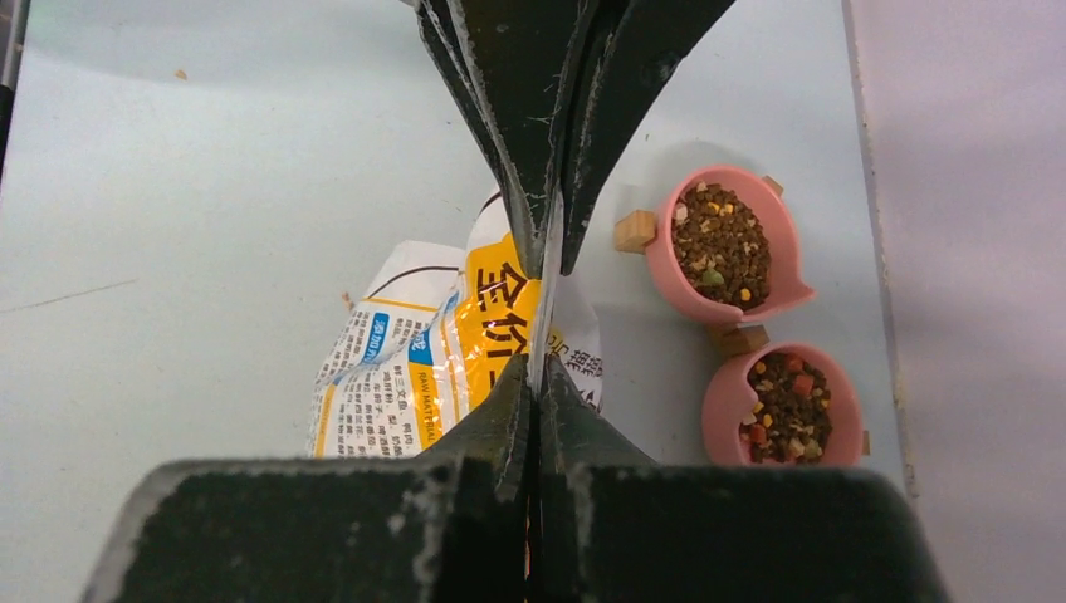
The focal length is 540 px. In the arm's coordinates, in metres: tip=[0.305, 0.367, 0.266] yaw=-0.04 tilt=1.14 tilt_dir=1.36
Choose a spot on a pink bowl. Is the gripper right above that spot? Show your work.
Pink bowl: pixel (790, 294)
Going straight down, the gripper lands at: (413, 401)
Gap right in the image ≈ 0.279 m
Gap up in the image ≈ 0.085 m
Image right, in the arm's axes = (cos(yaw), sin(yaw)) = (cos(-0.04), sin(-0.04)) = (0.999, -0.040)
Image up, in the arm's axes = (-sin(yaw), cos(yaw)) = (0.040, 0.999)
Move = gap right × image right + gap up × image up = 0.279 × (0.999, -0.040) + 0.085 × (0.040, 0.999) = (0.282, 0.074) m
Goal = tip + move = (0.305, 0.367) + (0.282, 0.074) = (0.587, 0.441) m
Distance to move = √(0.282² + 0.074²) = 0.292 m
Lined up (within 0.02 m)? 0.292 ≥ 0.02, so no
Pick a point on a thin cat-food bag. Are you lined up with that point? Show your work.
Thin cat-food bag: pixel (434, 333)
Going straight down, the gripper lands at: (413, 401)
Gap right in the image ≈ -0.021 m (as if seen from straight overhead; perspective puts the point's pixel right of the landing spot)
Gap up in the image ≈ 0.015 m
Image right, in the arm's axes = (cos(yaw), sin(yaw)) = (cos(-0.04), sin(-0.04)) = (0.999, -0.040)
Image up, in the arm's axes = (-sin(yaw), cos(yaw)) = (0.040, 0.999)
Move = gap right × image right + gap up × image up = -0.021 × (0.999, -0.040) + 0.015 × (0.040, 0.999) = (-0.020, 0.016) m
Goal = tip + move = (0.305, 0.367) + (-0.020, 0.016) = (0.285, 0.383) m
Distance to move = √((-0.020)² + 0.016²) = 0.026 m
Lined up (within 0.02 m)? 0.026 ≥ 0.02, so no
